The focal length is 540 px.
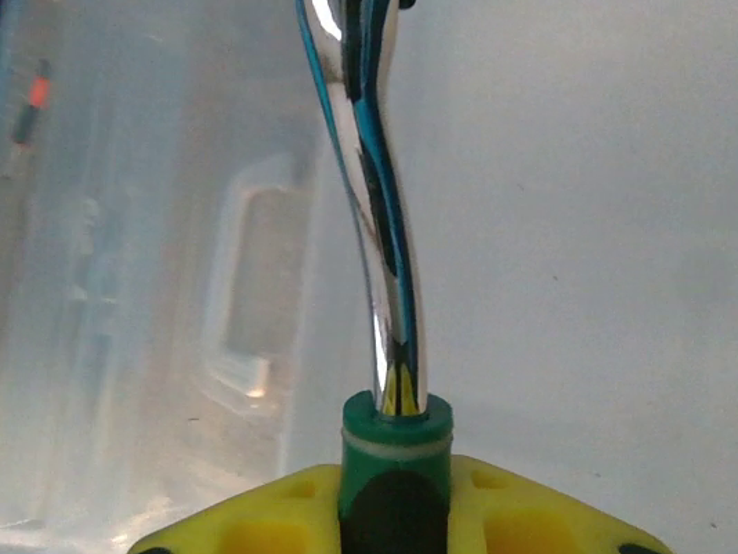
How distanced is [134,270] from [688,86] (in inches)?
14.10

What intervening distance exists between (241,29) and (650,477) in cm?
34.5

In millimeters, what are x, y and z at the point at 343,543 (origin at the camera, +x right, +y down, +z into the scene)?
(-3, 35, 69)

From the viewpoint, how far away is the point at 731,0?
18.2cm

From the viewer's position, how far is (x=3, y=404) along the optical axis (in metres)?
0.505

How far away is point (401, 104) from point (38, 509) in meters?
0.428

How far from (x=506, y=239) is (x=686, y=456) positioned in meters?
0.100

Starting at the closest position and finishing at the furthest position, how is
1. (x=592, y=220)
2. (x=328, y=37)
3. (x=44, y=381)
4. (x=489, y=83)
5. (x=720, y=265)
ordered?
(x=328, y=37)
(x=720, y=265)
(x=592, y=220)
(x=489, y=83)
(x=44, y=381)

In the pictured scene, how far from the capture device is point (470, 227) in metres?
0.230

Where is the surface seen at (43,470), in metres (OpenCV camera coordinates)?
(-0.264, 0.157, 0.439)

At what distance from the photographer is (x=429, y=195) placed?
0.804 feet

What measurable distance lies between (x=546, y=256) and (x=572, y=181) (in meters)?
0.030

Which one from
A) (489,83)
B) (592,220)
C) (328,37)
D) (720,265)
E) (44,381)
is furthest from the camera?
(44,381)

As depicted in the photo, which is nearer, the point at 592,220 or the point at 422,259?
the point at 592,220

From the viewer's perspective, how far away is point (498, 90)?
23.2 centimetres

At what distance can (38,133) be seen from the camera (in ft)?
1.826

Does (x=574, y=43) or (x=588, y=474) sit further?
(x=574, y=43)

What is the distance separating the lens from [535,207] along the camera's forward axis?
214mm

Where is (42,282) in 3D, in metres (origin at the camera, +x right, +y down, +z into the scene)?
(-0.296, 0.005, 0.494)

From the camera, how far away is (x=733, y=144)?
17.5 centimetres

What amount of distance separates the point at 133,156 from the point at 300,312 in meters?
0.232

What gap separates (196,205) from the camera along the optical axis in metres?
0.359
